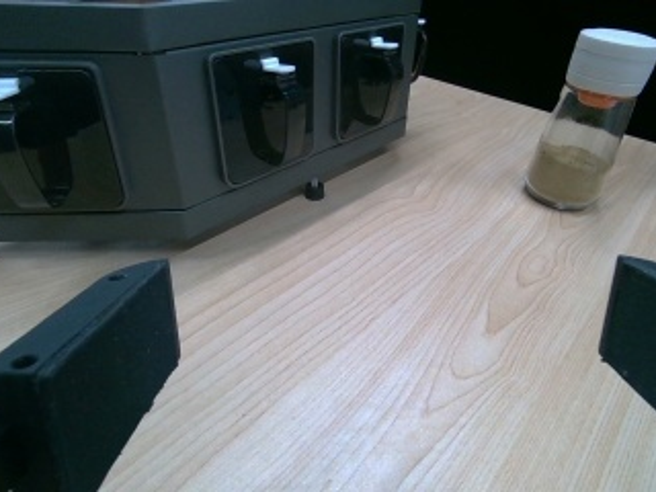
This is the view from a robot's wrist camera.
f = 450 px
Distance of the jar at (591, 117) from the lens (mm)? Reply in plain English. From the viewpoint of this photo, the jar at (591, 117) is 349 millimetres away.
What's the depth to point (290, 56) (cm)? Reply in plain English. The distance from the camera to point (290, 56) is 30.1 centimetres.
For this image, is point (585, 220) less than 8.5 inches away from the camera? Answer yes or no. no
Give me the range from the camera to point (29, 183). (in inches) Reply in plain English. The z-distance from the camera to point (29, 183) is 9.6 inches.
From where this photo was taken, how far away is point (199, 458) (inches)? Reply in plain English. The distance from the camera to point (199, 458) is 7.8 inches.
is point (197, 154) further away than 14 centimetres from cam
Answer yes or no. yes
